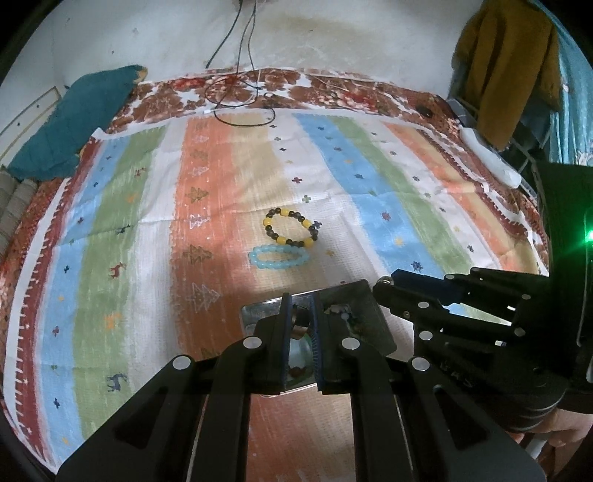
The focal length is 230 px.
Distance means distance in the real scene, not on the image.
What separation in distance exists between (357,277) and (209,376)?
11.10 inches

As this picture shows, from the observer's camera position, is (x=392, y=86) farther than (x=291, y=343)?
Yes

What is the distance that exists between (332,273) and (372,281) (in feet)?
0.202

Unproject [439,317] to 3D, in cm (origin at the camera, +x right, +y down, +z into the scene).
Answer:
(7.4, 3.9, 10.1)

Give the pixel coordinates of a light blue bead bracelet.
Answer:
[280, 256]

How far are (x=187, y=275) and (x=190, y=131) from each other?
1.385 ft

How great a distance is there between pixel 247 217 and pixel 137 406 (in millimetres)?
334

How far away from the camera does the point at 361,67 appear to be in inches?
32.68

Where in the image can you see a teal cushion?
(74, 119)

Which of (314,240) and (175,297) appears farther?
(314,240)

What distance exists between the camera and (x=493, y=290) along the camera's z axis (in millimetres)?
110

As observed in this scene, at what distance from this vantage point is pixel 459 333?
89mm

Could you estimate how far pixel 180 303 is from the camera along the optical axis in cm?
24.9

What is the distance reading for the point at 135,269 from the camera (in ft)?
0.870

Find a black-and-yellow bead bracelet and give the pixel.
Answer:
[293, 232]

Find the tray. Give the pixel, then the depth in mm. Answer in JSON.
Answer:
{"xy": [365, 319], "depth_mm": 249}

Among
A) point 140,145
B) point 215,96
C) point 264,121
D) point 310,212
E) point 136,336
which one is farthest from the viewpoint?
point 215,96

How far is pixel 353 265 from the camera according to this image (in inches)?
13.17

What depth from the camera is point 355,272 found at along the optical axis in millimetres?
327

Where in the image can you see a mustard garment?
(508, 71)

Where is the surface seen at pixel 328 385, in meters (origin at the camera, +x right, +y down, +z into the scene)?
(0.009, 0.045, 0.062)

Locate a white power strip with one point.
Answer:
[489, 158]

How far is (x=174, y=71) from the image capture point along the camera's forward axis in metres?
0.645
